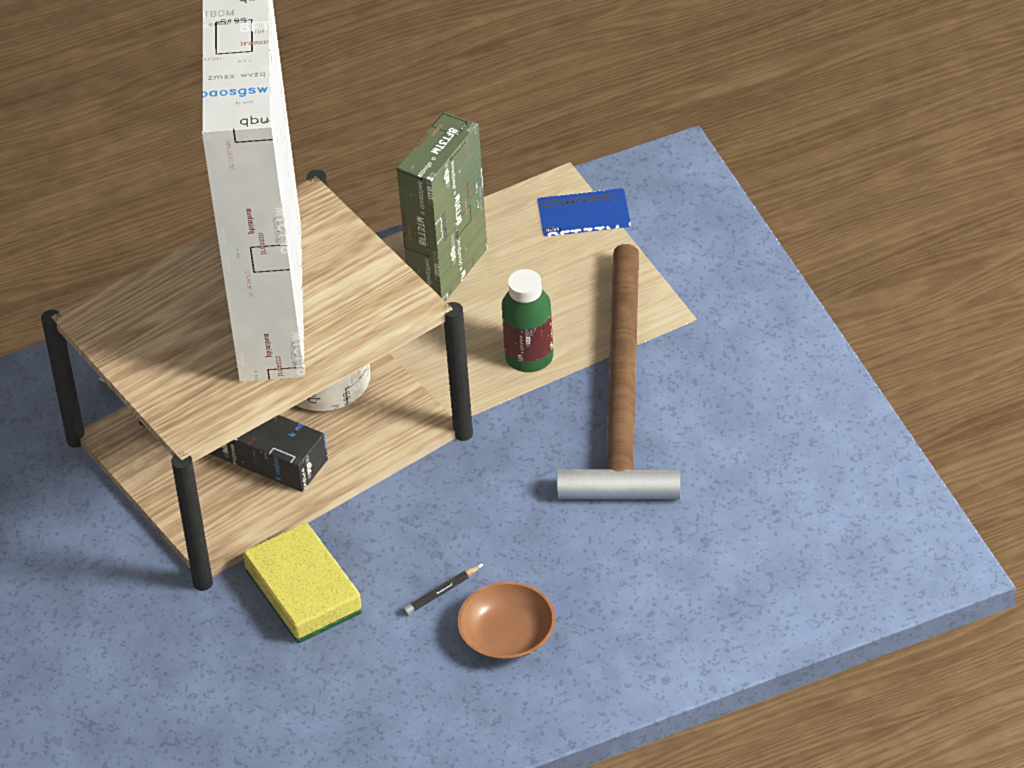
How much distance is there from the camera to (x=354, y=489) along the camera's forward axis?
10.560 ft

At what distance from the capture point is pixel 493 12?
473.0 cm

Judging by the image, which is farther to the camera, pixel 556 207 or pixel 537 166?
pixel 537 166

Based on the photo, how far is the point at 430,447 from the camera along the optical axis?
128.01 inches

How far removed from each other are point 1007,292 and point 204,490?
1.439m

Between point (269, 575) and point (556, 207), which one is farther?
point (556, 207)

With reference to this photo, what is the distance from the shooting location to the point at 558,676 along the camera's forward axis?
3.075 meters

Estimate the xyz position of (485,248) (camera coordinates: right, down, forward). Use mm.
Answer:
(-26, -131, 3425)

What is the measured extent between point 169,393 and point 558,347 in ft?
1.385

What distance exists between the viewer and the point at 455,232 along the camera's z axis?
3348 mm

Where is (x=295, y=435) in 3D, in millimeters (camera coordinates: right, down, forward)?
(-196, 47, 3214)

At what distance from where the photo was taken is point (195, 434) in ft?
10.041

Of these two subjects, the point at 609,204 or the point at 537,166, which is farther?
the point at 537,166

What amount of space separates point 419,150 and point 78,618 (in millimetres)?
538

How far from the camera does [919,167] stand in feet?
14.742

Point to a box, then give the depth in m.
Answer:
[253, 186], 2.926 m

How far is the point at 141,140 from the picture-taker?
4.593m

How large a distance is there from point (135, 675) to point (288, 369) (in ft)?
0.980
